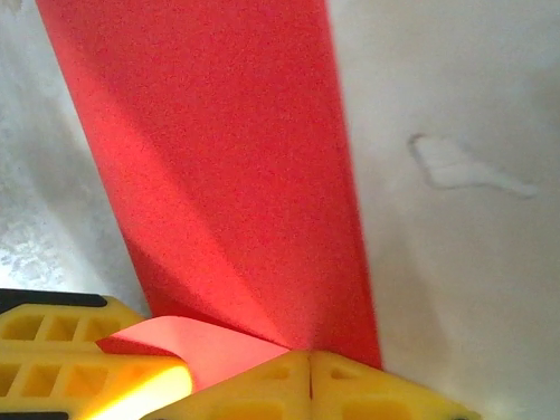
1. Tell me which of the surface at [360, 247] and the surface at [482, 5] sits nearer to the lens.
surface at [482, 5]
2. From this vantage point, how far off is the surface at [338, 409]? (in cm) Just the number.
6.8
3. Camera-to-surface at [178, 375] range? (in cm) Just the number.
13.4
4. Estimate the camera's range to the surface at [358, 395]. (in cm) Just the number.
7.0
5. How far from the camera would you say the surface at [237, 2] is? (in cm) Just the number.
7.3
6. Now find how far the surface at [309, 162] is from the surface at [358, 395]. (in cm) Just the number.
3.9
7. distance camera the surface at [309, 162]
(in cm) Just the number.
7.3
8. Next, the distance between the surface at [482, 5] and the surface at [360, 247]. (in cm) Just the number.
3.9
